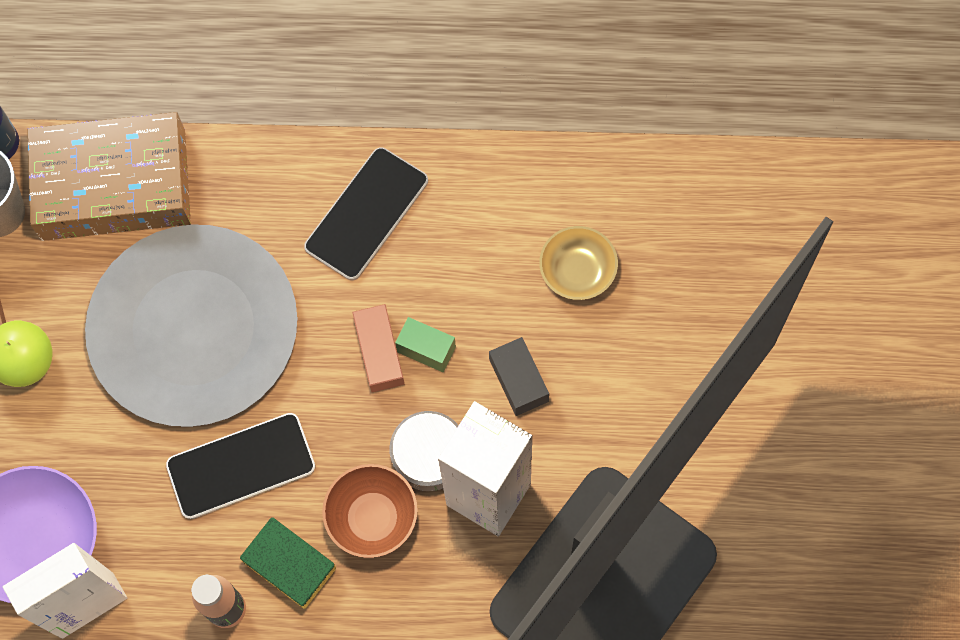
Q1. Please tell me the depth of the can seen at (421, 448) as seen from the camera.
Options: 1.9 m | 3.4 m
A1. 1.9 m

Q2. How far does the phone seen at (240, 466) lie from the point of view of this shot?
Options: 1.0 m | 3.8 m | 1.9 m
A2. 1.9 m

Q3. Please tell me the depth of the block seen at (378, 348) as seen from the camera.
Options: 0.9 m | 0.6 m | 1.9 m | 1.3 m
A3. 1.9 m

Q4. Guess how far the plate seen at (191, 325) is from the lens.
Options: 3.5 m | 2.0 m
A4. 2.0 m

